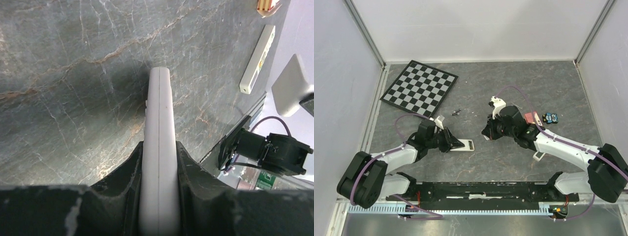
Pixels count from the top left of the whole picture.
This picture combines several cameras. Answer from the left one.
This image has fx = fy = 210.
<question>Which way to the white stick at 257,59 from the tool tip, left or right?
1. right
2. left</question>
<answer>1. right</answer>
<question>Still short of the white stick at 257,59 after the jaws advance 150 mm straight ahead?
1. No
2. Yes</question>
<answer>2. Yes</answer>
